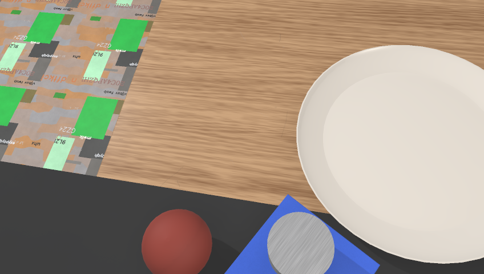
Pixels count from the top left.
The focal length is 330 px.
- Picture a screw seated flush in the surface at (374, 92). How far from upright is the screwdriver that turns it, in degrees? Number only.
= 0
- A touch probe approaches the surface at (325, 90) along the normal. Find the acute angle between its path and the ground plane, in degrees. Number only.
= 67
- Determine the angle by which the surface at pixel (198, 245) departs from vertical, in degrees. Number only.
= 40
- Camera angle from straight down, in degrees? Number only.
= 25
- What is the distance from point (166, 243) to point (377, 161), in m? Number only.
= 0.240
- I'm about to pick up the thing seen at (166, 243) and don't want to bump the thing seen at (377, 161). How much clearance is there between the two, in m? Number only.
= 0.113
